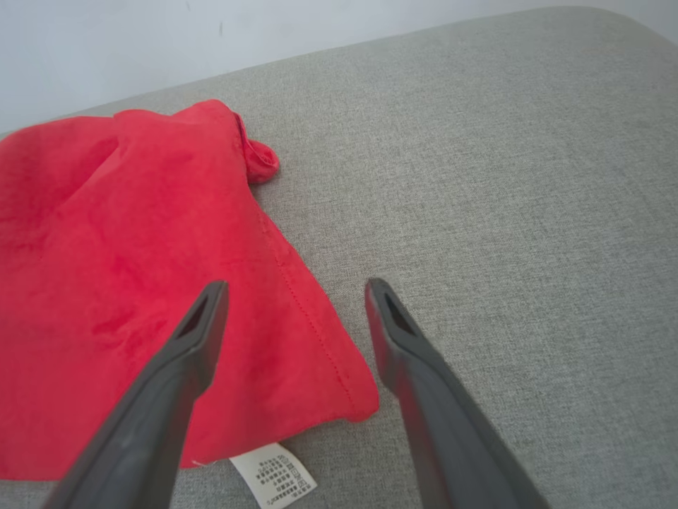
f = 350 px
By how much does the camera's distance to the surface at x=318, y=179 exceed its distance to the surface at x=525, y=381?
=> 7.8 centimeters
What is the distance between the camera and the label at x=273, y=473?
=> 13.3 centimeters
What is the distance between the camera and the surface at x=527, y=79?
=> 26.6 centimeters
Give an estimate of the distance between the label at x=273, y=473 and the surface at x=318, y=179.
=> 16.0 centimeters
Assess if the surface at x=251, y=394 is at a larger distance from the camera than the surface at x=88, y=232. Return a boolean.
=> false
